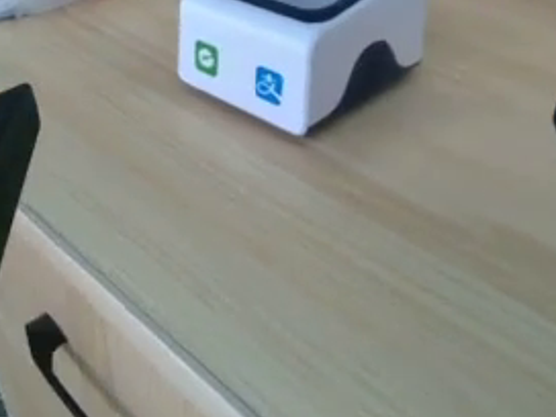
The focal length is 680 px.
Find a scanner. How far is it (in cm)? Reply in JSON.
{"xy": [307, 29], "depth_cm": 30.7}
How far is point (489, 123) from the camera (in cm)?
32.9
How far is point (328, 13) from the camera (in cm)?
31.7
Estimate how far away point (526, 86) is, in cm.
35.8
